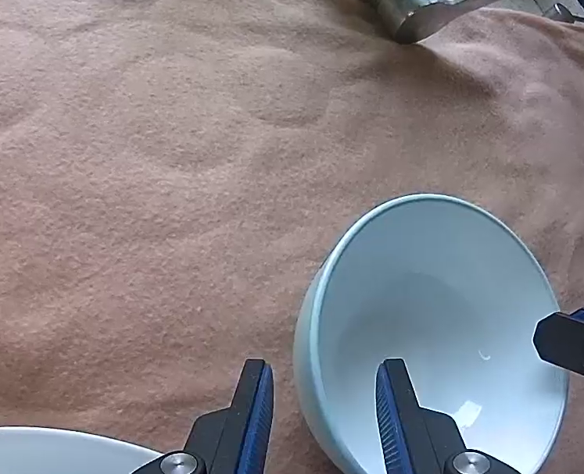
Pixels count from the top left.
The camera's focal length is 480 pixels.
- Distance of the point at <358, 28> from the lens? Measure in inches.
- I'd estimate 10.6 inches.
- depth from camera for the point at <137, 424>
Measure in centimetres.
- It's 15.2 centimetres away.
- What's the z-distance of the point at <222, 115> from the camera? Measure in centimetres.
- Close to 21.2 centimetres.
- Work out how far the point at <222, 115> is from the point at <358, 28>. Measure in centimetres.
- About 11.5 centimetres apart.
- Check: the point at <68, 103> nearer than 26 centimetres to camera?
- Yes
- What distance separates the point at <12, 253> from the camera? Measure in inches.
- Somewhere near 6.1 inches.
